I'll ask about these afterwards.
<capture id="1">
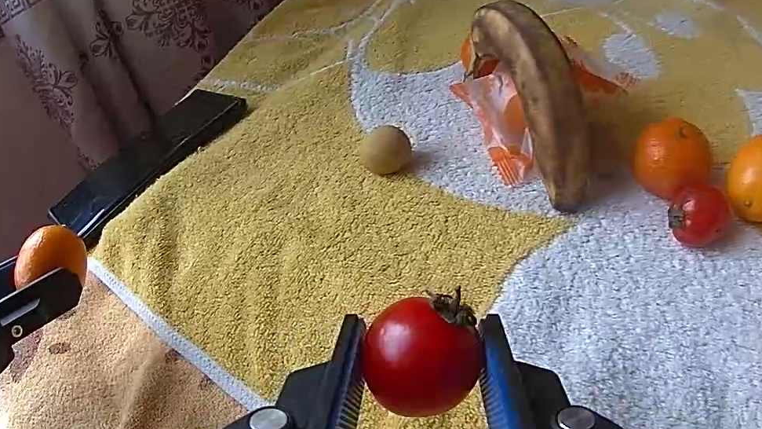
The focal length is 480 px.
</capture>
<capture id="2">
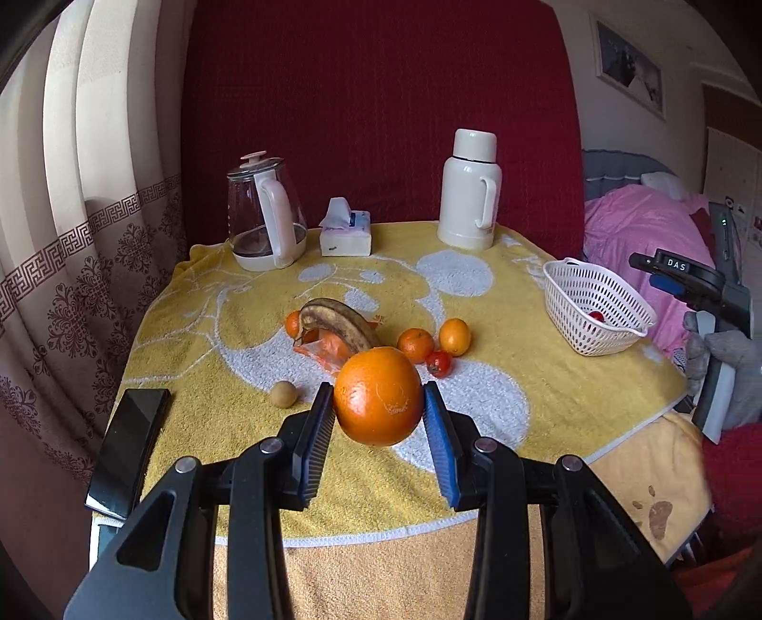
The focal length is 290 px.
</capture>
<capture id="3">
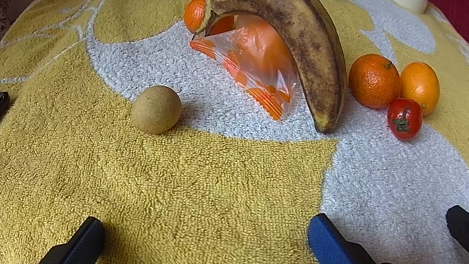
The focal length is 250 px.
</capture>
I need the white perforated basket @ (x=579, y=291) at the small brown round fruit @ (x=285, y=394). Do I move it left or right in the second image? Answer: left
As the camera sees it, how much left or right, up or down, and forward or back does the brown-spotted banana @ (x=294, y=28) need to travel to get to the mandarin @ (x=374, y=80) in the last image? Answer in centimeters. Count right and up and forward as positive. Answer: 6.5, -1.6, 2.2
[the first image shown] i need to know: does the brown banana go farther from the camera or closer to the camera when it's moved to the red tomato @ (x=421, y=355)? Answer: closer
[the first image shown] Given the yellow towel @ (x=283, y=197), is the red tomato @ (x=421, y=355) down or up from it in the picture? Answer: down
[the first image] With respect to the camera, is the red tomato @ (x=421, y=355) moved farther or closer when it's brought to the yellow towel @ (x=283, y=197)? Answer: farther
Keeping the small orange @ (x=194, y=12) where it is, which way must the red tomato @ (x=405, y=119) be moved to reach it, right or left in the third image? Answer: left
